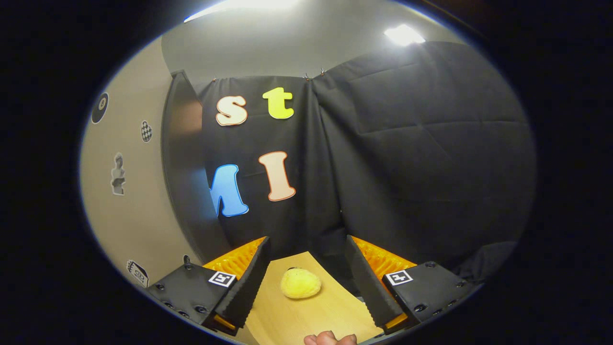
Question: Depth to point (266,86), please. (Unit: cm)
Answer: Point (266,86) is at a depth of 83.7 centimeters.

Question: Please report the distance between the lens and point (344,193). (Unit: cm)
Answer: Relative to the camera, point (344,193) sits at a depth of 81.2 centimeters.

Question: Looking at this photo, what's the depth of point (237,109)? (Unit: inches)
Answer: Looking through the camera, point (237,109) is about 29.3 inches away.

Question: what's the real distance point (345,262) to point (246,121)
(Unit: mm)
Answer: The 3D distance between point (345,262) and point (246,121) comes to 1204 millimeters.

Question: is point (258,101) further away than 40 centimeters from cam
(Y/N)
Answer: Y

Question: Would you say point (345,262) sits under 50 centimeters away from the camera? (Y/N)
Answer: N

